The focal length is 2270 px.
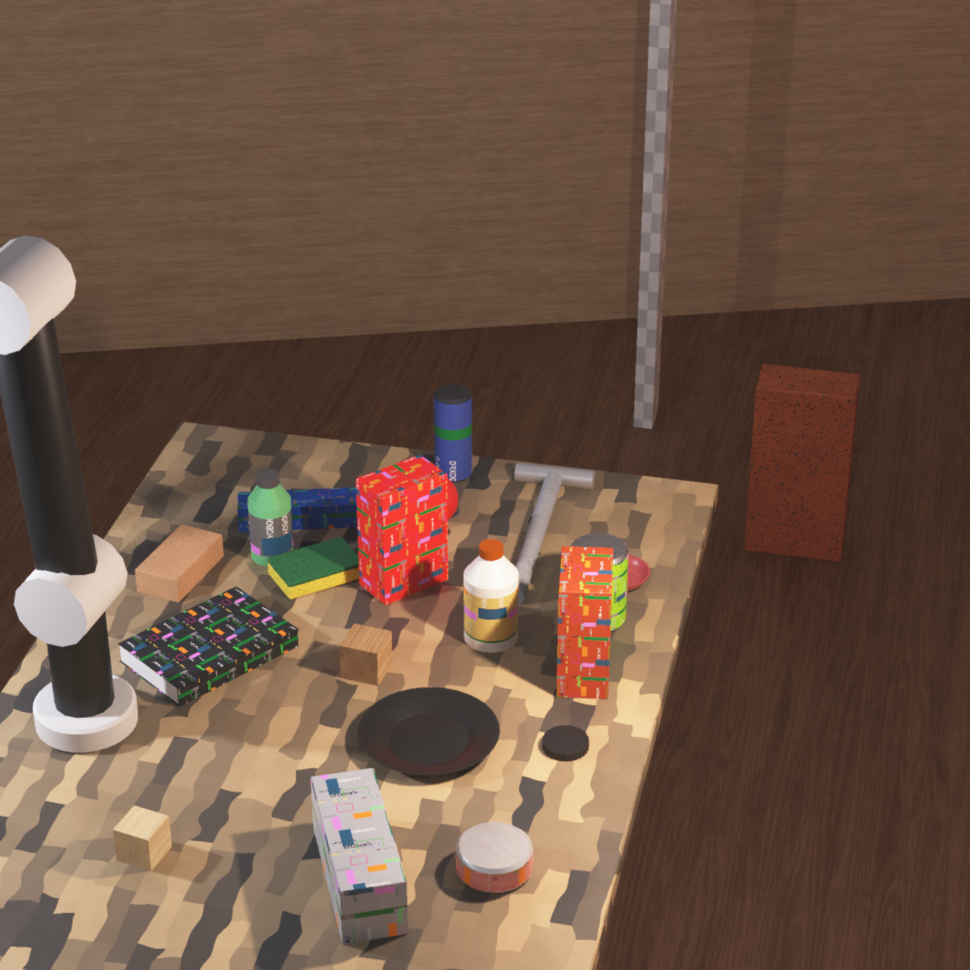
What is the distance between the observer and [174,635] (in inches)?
111.85

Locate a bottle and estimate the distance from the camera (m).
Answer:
(491, 599), 2.815 m

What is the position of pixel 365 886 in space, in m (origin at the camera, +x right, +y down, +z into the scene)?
(-0.126, 0.420, 2.383)

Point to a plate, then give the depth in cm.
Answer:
(429, 730), 271.7 cm

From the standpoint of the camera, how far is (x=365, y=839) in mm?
2445

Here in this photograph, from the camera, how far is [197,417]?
5142 millimetres

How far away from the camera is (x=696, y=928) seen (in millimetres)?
3733

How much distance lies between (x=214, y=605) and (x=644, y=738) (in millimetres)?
585

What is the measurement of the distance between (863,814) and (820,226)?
1930mm

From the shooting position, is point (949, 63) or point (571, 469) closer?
point (571, 469)

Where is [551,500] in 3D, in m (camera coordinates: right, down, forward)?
(0.091, 0.021, 3.120)

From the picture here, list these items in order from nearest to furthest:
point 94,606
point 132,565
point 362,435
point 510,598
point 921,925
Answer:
point 94,606
point 510,598
point 132,565
point 921,925
point 362,435

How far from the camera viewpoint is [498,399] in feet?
17.099

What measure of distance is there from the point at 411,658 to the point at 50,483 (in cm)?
55.4

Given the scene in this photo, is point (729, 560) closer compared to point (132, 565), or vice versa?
point (132, 565)

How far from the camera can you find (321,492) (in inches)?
122.39

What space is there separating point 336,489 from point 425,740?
1.727ft

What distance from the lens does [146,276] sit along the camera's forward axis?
17.460ft

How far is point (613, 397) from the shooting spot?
5.219 metres
